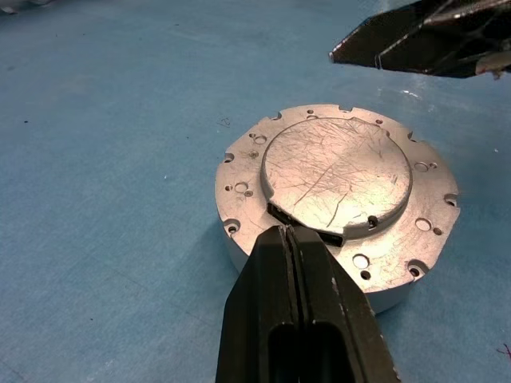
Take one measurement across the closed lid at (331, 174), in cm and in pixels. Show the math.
Physical size: about 5.5 cm
Opposite edges: (269, 145), (403, 208)
Apparent size = sqrt((403 - 269)^2 + (208 - 145)^2) = 148 px
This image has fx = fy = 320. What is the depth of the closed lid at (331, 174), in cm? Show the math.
Depth = focal length * physical size / apparent size = 320 * 5.5 / 148 = 11.9 cm
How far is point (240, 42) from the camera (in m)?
0.326
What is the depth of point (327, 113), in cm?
14.7
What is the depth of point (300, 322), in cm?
6.2
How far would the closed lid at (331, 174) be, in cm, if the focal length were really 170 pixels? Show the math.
Depth = focal length * physical size / apparent size = 170 * 5.5 / 148 = 6.3 cm
